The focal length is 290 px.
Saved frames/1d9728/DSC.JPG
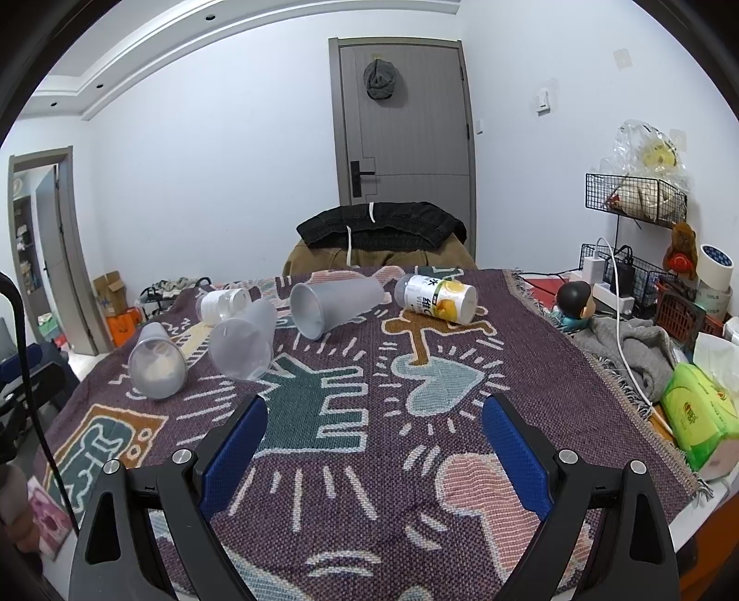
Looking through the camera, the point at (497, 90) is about 100.9 centimeters away.
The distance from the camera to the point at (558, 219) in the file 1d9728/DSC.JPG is 86.1 centimeters.
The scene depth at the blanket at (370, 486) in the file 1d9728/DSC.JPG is 19.7 centimeters.
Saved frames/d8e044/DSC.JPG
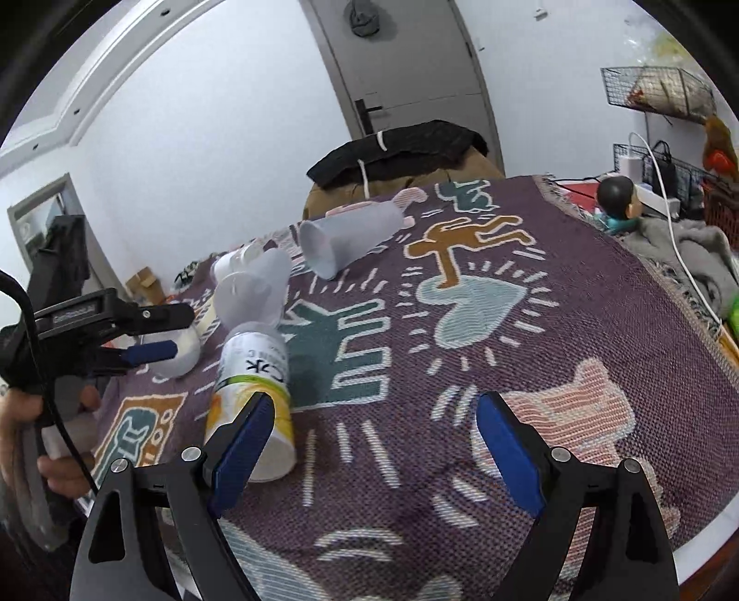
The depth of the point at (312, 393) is 22.7 centimeters.
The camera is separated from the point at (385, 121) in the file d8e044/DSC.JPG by 136.3 centimeters.
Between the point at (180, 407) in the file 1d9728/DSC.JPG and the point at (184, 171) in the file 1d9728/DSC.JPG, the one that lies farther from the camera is the point at (184, 171) in the file 1d9728/DSC.JPG.
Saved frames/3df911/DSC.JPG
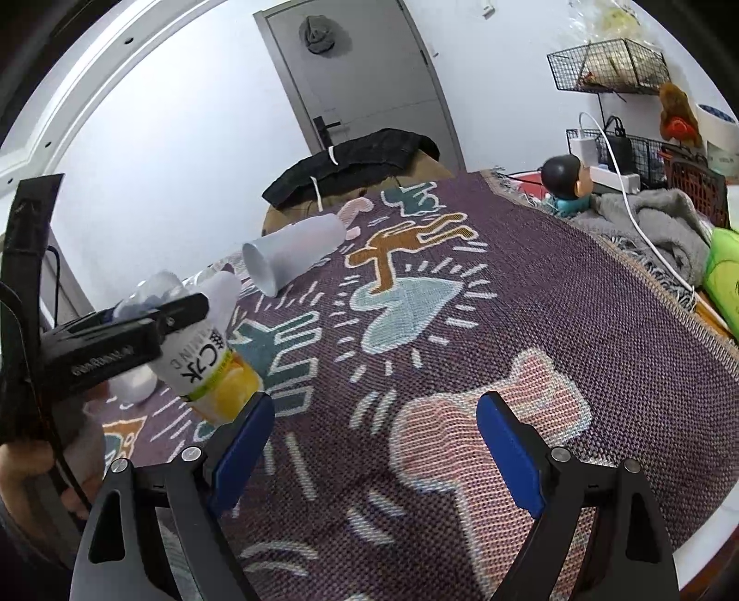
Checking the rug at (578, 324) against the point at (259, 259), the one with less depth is the rug at (578, 324).
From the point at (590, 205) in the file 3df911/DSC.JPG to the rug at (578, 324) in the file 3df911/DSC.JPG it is 22.4 centimeters.
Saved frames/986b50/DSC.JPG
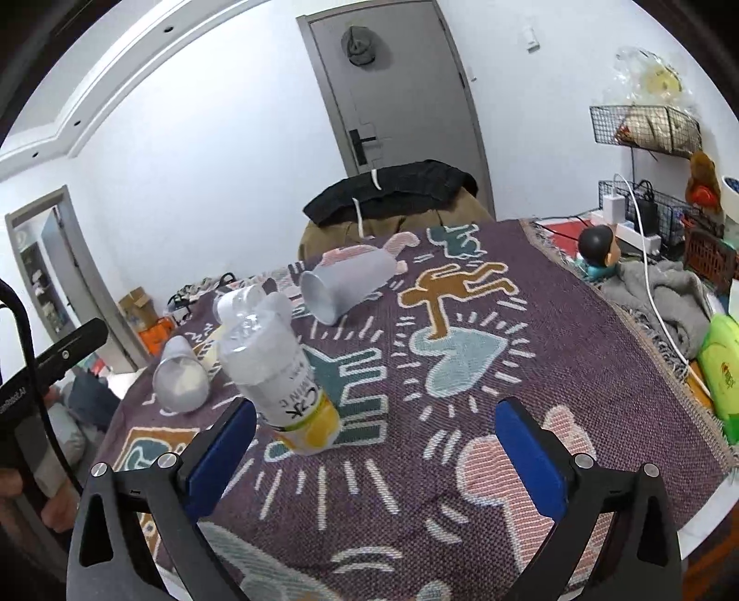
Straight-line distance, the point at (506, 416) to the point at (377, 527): 14.1 centimeters.
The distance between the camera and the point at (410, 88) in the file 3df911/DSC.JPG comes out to 125.9 centimeters.
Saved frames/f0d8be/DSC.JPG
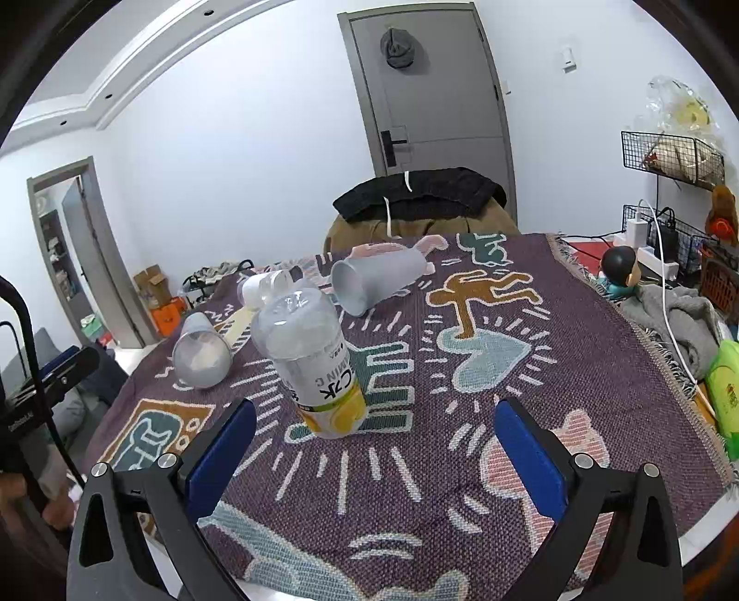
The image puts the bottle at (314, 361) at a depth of 19.5 centimeters.
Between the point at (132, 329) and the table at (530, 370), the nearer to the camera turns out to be the table at (530, 370).
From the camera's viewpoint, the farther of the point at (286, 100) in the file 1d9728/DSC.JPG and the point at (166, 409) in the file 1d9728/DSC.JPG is the point at (286, 100) in the file 1d9728/DSC.JPG.
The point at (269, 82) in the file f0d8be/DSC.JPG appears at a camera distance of 126.3 centimeters.
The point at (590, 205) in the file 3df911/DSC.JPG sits 26.2 centimeters from the camera.
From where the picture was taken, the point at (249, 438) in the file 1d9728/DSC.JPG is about 9.2 centimeters away.
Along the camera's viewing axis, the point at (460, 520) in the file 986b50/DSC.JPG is 15.4 centimeters out.
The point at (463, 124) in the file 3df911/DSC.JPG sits 127.6 centimeters from the camera.
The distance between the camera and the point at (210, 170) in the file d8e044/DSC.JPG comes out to 150.9 centimeters.
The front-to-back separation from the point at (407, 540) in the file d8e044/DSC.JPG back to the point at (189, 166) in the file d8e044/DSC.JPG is 135.3 centimeters.
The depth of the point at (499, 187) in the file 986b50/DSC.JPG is 145.2 centimeters.
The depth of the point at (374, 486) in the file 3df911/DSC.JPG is 13.2 centimeters.
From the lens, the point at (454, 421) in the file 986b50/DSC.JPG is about 22.5 centimeters away.
